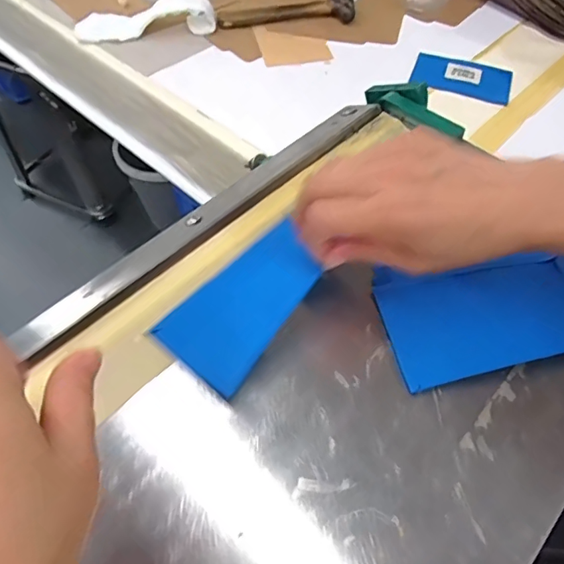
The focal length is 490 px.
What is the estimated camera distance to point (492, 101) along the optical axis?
2.225 ft

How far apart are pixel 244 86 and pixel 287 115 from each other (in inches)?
2.87

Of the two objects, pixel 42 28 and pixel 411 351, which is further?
pixel 42 28

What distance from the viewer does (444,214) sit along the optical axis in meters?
0.248

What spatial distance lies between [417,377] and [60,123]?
145.9 centimetres

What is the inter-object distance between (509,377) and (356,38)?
689 mm

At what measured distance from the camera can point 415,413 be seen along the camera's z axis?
0.281 m

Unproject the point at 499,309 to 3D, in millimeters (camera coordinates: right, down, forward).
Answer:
(143, 18, 311)

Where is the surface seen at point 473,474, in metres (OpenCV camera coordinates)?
(0.108, 0.108, 0.262)

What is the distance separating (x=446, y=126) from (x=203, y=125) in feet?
1.122

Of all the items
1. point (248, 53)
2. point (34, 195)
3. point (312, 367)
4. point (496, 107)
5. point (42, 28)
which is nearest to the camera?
point (312, 367)

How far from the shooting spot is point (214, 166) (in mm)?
701

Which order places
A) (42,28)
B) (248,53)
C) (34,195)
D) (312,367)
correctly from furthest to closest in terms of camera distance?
(34,195) > (42,28) > (248,53) > (312,367)

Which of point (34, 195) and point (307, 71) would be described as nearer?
point (307, 71)

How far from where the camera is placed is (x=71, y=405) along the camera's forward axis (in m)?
0.176

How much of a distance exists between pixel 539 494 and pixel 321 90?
62.1cm

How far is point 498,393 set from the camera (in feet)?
0.938

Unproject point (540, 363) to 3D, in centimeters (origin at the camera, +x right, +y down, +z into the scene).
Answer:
(16.2, 5.1, 29.2)

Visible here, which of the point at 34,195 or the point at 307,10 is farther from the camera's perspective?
the point at 34,195

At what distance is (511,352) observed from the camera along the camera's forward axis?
299 millimetres

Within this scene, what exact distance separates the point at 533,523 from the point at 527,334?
11.5cm

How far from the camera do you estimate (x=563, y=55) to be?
71.7 centimetres

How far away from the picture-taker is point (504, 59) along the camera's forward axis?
28.74 inches
